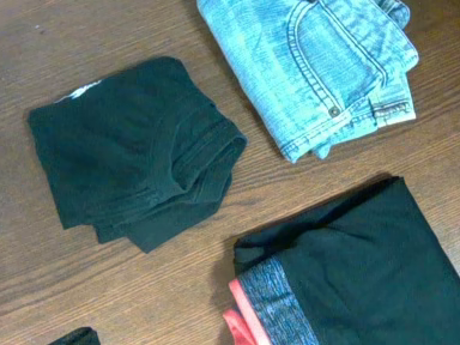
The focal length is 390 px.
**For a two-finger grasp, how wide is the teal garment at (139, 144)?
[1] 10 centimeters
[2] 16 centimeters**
[2]

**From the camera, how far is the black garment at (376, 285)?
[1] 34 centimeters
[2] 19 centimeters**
[1]

